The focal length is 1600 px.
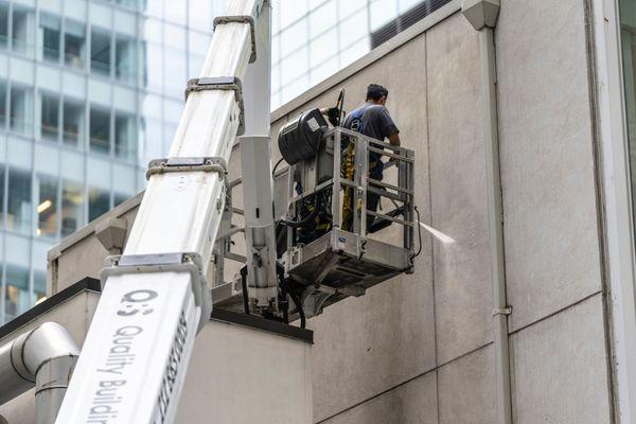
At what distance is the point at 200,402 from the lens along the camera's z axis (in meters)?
14.3

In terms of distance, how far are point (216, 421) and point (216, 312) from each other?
100cm

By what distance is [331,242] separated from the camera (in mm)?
15562

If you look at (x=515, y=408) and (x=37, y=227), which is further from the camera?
(x=37, y=227)

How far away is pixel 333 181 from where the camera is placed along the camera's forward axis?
15820 mm

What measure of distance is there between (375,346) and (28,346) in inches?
188

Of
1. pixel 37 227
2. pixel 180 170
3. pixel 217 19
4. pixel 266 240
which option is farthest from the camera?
pixel 37 227

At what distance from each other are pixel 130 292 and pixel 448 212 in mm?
7554

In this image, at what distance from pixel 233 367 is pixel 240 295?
2.18 metres

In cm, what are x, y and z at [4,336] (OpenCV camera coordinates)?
(-301, 120, 1543)

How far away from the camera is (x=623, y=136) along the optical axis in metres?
14.6

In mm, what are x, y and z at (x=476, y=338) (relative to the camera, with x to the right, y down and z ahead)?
(1575, 1259, 15945)

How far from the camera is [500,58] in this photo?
1648 centimetres

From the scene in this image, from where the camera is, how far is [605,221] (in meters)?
14.4

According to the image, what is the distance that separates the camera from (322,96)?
19.7 meters

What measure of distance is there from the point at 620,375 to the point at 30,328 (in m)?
5.45

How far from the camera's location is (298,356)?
15.3 m

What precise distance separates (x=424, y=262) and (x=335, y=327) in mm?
1746

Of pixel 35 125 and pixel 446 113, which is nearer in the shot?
pixel 446 113

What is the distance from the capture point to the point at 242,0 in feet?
45.4

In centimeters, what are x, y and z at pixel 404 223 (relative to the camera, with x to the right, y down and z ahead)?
(88, 11, 1627)

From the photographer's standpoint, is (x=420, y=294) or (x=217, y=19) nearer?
(x=217, y=19)

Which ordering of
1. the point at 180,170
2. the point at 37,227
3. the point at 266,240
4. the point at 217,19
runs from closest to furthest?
the point at 180,170
the point at 217,19
the point at 266,240
the point at 37,227
